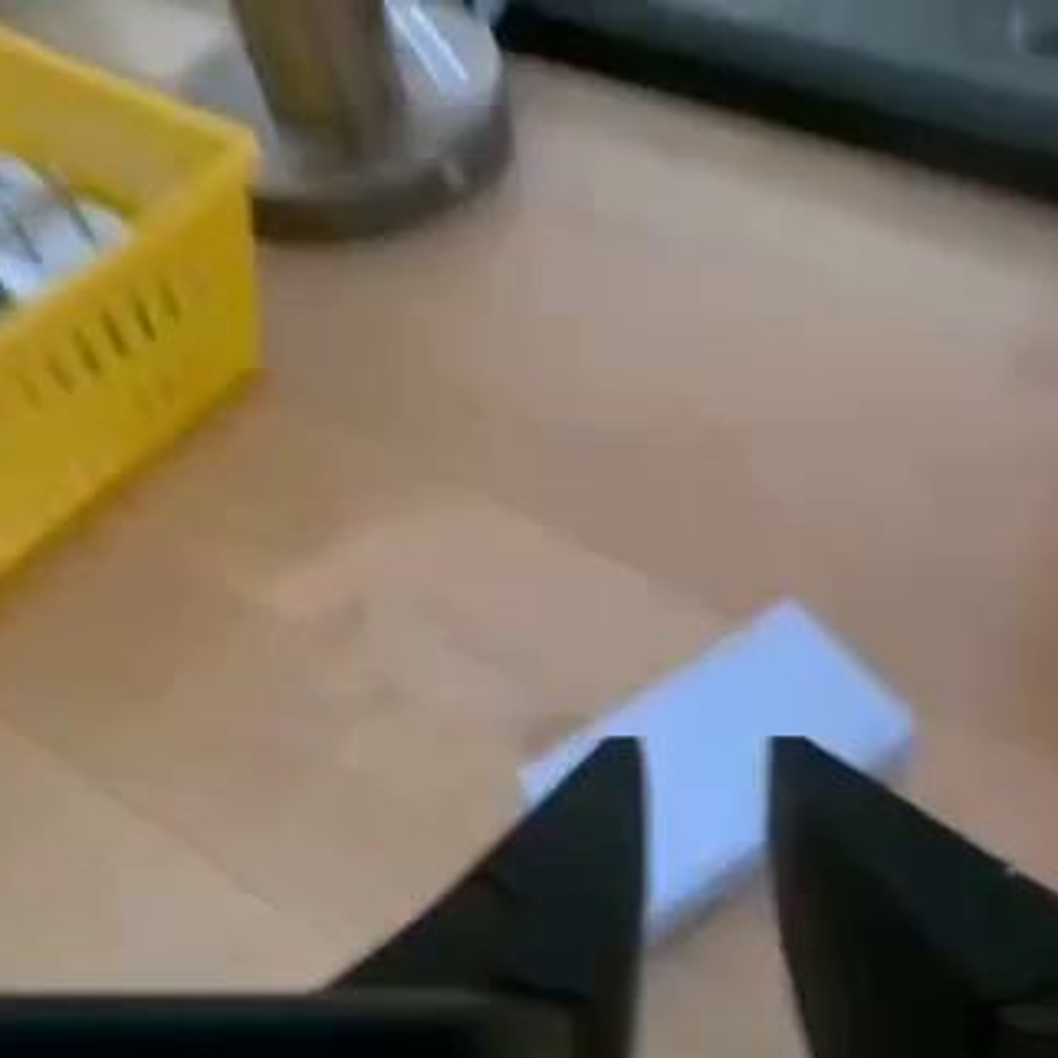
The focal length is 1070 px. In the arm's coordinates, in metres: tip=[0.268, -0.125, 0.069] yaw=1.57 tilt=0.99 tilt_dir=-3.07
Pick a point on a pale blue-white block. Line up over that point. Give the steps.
Pale blue-white block: at (731, 763)
Going straight down, the gripper lands at: (721, 1001)
Gap right in the picture: about 0.005 m
Gap up in the picture: about 0.036 m
Picture right, in the arm's axes = (cos(yaw), sin(yaw)) = (cos(1.57), sin(1.57)) = (0.001, 1.000)
Picture up, in the arm's axes = (-sin(yaw), cos(yaw)) = (-1.000, 0.001)
Move = gap right * picture right + gap up * picture up = 0.005 * (0.001, 1.000) + 0.036 * (-1.000, 0.001) = (-0.036, 0.005) m
New position = tip + move = (0.268, -0.125) + (-0.036, 0.005) = (0.232, -0.120) m
Distance to move = sqrt((-0.036)^2 + 0.005^2) = 0.036 m
Already lined up (within 0.02 m)? 0.036 >= 0.02, so no
